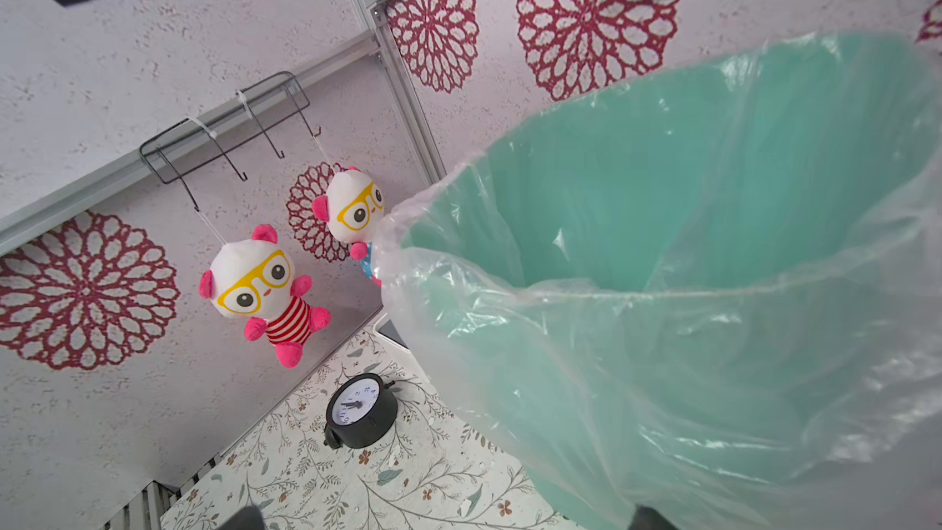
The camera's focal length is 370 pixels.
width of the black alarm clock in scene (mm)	96
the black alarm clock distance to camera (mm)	479
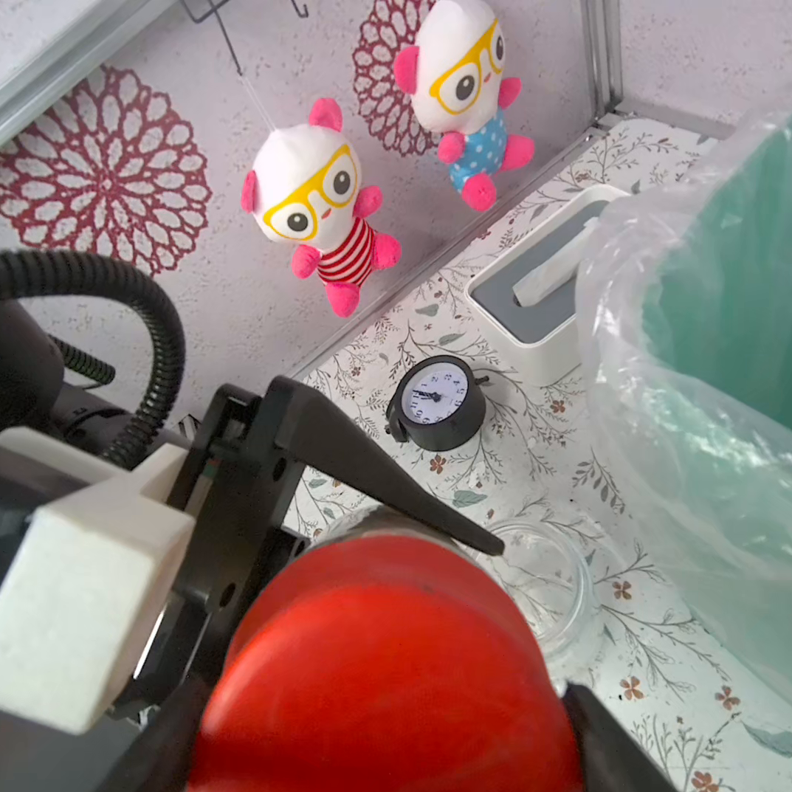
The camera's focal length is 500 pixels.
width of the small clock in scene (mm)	95
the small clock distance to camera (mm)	498
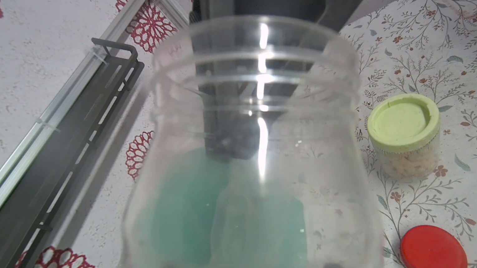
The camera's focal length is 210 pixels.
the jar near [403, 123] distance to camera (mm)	289
